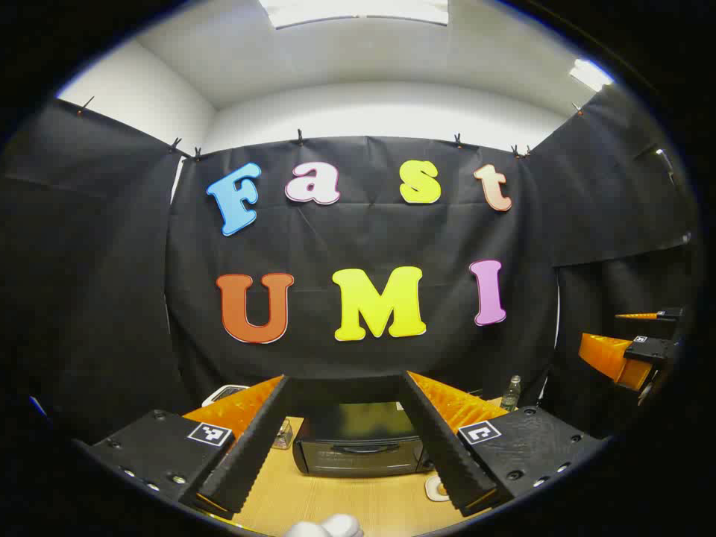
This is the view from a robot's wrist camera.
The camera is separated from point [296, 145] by 87.3 cm.
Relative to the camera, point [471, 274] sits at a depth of 82.5 cm.
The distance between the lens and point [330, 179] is 86.0 cm.
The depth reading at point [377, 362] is 75.0 cm.
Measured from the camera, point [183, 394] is 61.6 cm away.
